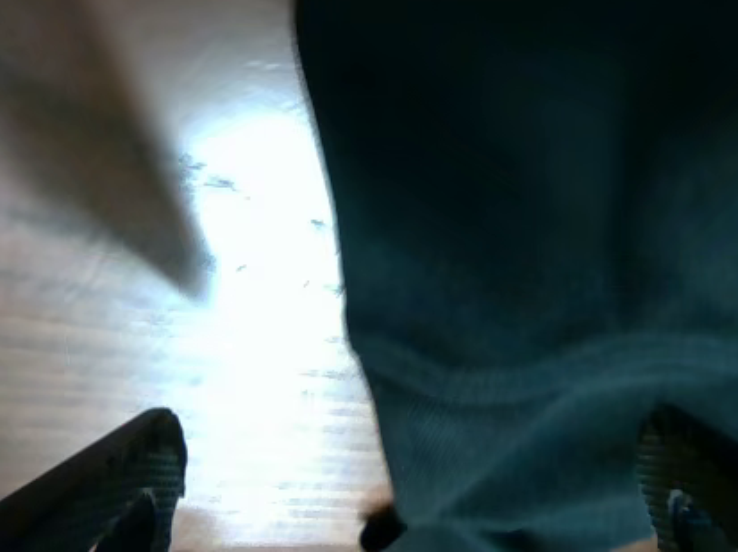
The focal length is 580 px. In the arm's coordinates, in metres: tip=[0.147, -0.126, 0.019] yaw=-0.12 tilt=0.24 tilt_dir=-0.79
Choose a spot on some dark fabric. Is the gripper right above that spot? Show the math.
Dark fabric: pixel (644, 97)
Going straight down, the gripper lands at: (382, 321)
Gap right in the picture ≈ 0.046 m
Gap up in the picture ≈ 0.045 m
Picture right, in the arm's axes = (cos(yaw), sin(yaw)) = (cos(-0.12), sin(-0.12)) = (0.993, -0.120)
Picture up, in the arm's axes = (-sin(yaw), cos(yaw)) = (0.120, 0.993)
Move = gap right × picture right + gap up × picture up = 0.046 × (0.993, -0.120) + 0.045 × (0.120, 0.993) = (0.051, 0.039) m
New position = tip + move = (0.147, -0.126) + (0.051, 0.039) = (0.198, -0.087) m
Length of the move = √(0.051² + 0.039²) = 0.064 m
Lined up (within 0.02 m)? 0.064 ≥ 0.02, so no
